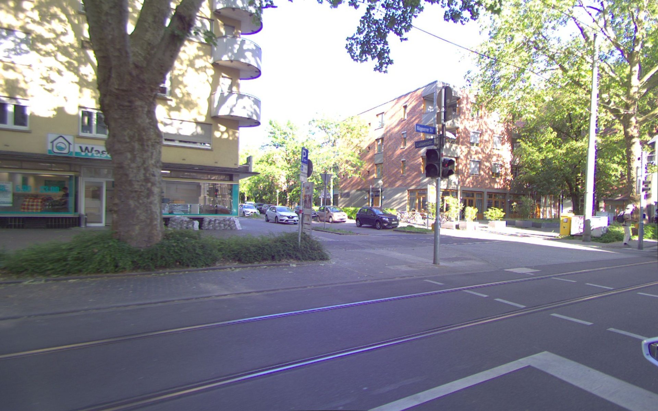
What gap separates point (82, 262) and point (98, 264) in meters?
0.28

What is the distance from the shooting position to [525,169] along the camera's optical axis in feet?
123

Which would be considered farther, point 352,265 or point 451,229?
point 451,229

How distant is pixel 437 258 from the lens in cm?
997

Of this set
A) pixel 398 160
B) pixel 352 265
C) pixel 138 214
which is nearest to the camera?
pixel 138 214

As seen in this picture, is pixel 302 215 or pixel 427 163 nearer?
pixel 427 163

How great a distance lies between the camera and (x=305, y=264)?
8364 millimetres

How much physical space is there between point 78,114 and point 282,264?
14.0 meters

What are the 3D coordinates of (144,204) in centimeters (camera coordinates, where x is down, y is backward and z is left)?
(-6, -712, 395)

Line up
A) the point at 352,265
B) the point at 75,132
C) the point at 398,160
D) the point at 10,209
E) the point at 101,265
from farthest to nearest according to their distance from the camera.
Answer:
the point at 398,160 → the point at 75,132 → the point at 10,209 → the point at 352,265 → the point at 101,265

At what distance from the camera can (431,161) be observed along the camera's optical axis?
9052 millimetres

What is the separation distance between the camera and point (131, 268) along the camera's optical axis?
688 cm

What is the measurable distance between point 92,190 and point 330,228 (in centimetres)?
1364

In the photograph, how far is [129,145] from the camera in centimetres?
690

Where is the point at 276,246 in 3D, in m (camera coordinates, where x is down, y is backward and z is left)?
(0.96, -8.76, 1.44)

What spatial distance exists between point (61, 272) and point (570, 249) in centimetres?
1534

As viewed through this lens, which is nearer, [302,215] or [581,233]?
[302,215]

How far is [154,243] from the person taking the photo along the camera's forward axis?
718cm

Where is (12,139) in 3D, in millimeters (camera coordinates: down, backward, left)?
(-2786, -14350, 13555)

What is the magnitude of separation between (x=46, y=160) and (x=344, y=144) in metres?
29.1

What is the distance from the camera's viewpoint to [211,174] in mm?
21525

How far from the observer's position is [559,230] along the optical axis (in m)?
19.2

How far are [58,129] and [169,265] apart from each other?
12.6 m
